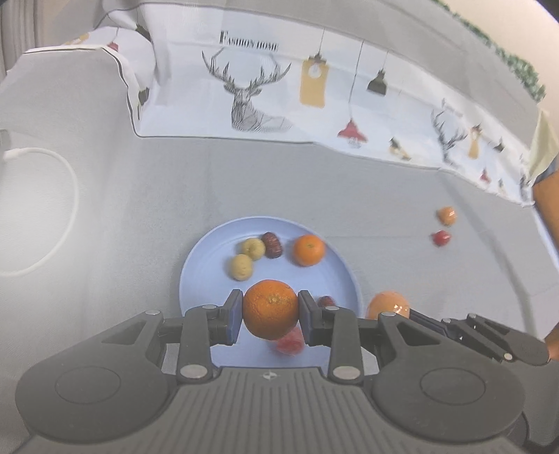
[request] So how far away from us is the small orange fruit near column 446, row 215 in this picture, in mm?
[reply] 449mm
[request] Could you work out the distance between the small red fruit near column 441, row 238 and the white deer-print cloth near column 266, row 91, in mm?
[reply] 447mm
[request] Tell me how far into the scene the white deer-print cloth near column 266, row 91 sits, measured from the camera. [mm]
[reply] 479mm
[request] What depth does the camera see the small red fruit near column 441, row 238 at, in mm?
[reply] 401mm
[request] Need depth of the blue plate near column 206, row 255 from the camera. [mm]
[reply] 273mm
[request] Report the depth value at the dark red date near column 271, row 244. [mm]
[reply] 299mm
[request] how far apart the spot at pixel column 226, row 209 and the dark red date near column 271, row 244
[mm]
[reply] 84mm
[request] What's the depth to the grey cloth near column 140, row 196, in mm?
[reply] 313mm
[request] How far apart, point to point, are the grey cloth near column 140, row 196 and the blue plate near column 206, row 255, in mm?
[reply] 135mm
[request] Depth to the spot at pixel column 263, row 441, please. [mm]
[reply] 38mm
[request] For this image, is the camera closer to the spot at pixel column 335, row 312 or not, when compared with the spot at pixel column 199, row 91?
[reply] yes
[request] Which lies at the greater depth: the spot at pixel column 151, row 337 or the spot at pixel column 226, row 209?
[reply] the spot at pixel column 226, row 209
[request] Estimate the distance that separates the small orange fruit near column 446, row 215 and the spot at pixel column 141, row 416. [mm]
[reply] 570mm
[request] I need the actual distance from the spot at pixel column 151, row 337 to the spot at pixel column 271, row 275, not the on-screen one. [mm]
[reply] 222mm
